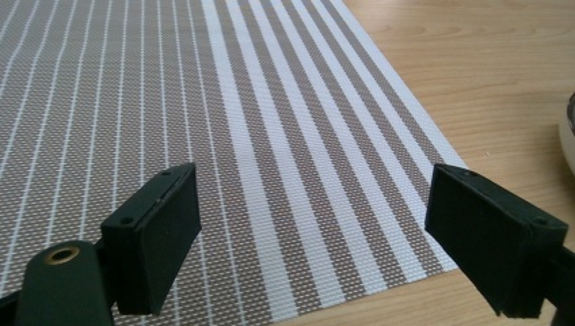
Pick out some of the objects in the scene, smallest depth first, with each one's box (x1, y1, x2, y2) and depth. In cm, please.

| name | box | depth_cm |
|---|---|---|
| striped woven placemat | [0, 0, 462, 325] | 17.7 |
| white bowl | [559, 94, 575, 174] | 19.8 |

